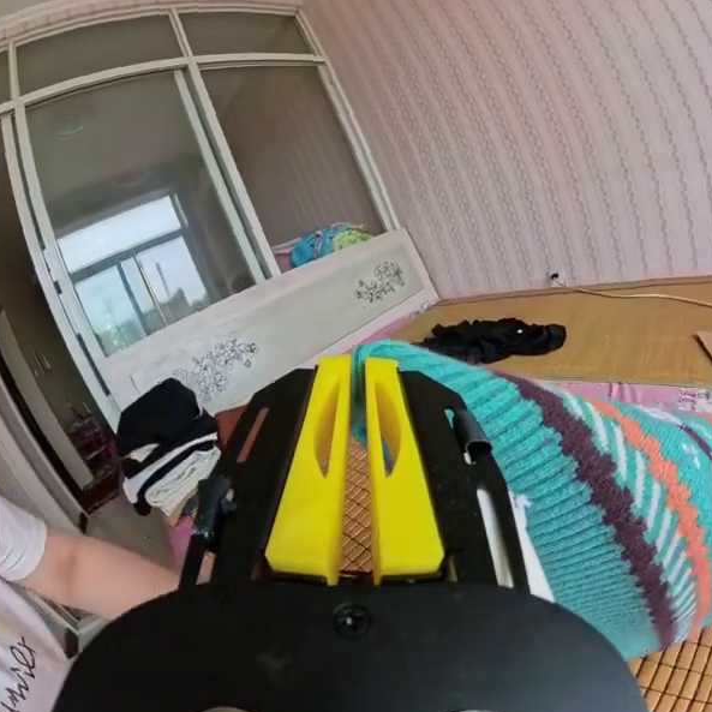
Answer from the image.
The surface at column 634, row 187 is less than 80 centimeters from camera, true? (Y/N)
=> N.
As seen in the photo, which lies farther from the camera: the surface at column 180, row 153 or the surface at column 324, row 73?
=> surface at column 324, row 73
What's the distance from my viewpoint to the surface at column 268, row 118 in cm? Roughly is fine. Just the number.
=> 170
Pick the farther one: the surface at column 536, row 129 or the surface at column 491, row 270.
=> surface at column 491, row 270
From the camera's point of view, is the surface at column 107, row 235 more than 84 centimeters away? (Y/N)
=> Y.
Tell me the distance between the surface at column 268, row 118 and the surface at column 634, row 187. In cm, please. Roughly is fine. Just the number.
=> 198
